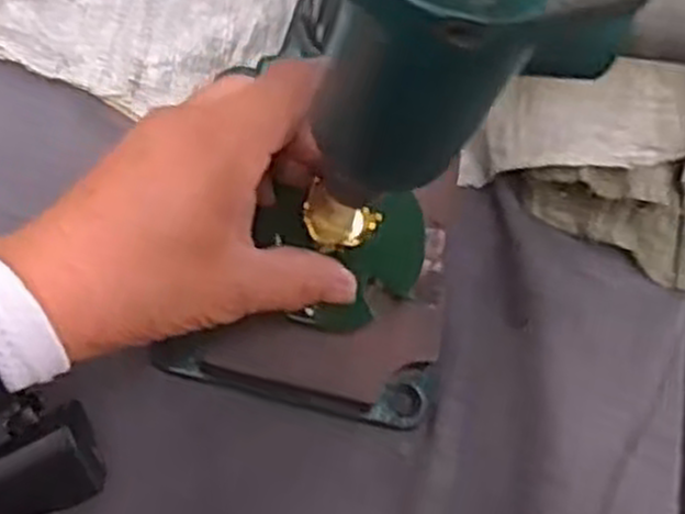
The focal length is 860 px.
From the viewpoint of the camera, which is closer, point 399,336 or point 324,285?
point 324,285

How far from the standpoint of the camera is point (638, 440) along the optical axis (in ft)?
1.338

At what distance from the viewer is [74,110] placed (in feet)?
1.306

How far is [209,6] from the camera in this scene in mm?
421

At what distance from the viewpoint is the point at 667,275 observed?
425 millimetres

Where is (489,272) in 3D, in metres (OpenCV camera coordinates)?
(0.061, 0.005, 0.414)

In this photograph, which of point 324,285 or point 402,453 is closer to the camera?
point 324,285

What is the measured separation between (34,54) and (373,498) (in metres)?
0.252

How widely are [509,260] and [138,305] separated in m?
0.194

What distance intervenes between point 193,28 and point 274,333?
0.158m

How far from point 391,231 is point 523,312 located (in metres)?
0.078

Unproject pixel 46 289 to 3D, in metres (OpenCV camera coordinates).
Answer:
(-0.095, 0.011, 0.269)

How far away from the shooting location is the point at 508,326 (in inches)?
16.12

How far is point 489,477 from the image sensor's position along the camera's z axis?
0.396 metres

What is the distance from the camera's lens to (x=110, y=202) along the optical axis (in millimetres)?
276

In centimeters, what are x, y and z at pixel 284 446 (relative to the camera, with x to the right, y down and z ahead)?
(-2.7, 7.9, 38.6)

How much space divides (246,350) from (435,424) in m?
0.088

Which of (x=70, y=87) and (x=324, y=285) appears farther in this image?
(x=70, y=87)

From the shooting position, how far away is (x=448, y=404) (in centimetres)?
39.7

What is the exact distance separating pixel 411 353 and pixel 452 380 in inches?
1.35

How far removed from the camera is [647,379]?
1.356 ft
